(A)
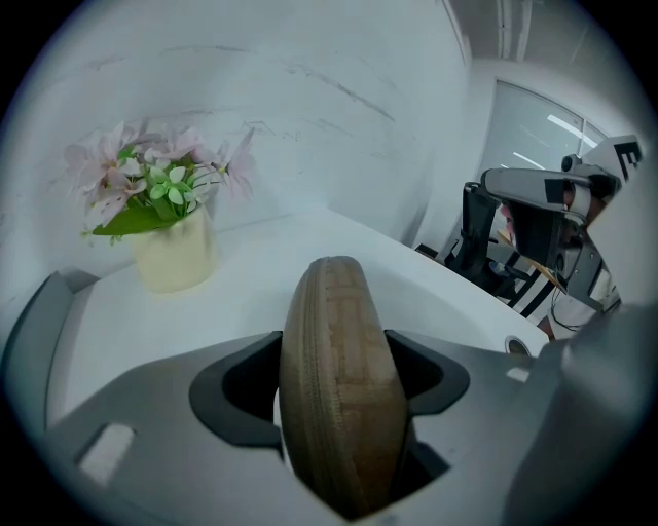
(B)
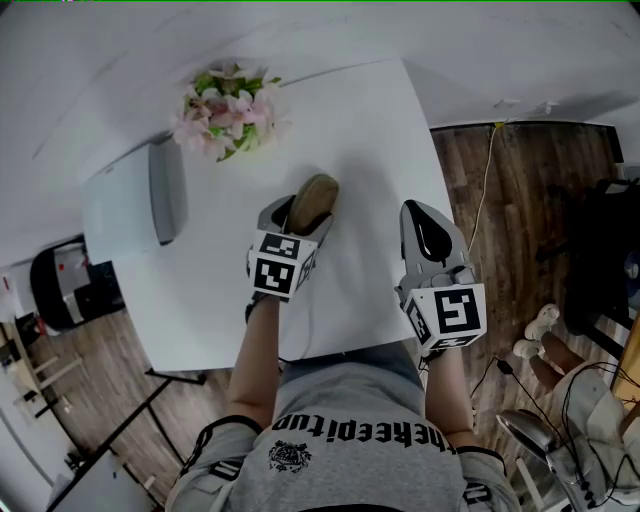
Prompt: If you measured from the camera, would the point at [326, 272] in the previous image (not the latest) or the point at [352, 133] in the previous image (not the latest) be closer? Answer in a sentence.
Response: When the point at [326, 272] in the previous image (not the latest) and the point at [352, 133] in the previous image (not the latest) are compared by distance to the camera, the closer is the point at [326, 272] in the previous image (not the latest).

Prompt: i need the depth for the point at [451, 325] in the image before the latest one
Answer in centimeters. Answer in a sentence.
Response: The point at [451, 325] in the image before the latest one is at a depth of 16.0 cm.

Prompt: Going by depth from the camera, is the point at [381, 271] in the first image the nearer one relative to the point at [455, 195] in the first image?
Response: Yes.

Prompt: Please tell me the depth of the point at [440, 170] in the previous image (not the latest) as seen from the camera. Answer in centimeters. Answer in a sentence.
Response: The point at [440, 170] in the previous image (not the latest) sits 101.4 cm from the camera.

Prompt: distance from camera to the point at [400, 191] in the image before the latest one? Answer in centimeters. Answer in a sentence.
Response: The z-distance from the camera to the point at [400, 191] in the image before the latest one is 68.3 cm.

